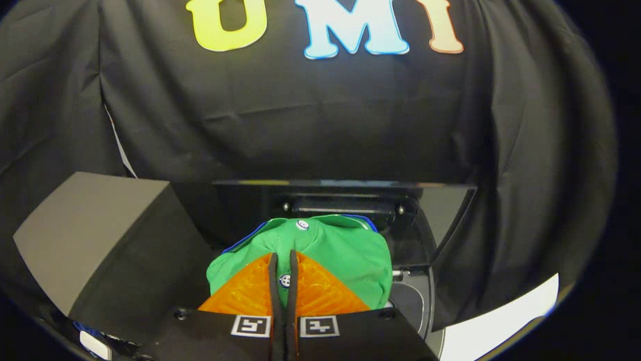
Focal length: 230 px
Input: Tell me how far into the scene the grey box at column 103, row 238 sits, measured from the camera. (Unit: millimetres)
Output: That's 194 millimetres.
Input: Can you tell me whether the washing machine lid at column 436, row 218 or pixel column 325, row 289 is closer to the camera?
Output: Pixel column 325, row 289 is nearer the lens.
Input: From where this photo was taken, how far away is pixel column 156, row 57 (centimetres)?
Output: Its depth is about 58.6 centimetres.
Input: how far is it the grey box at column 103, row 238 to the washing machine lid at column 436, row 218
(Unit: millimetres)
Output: ~489 millimetres
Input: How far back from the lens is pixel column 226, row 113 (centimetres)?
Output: The depth is 77.2 centimetres.
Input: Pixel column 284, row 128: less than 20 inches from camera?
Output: No.
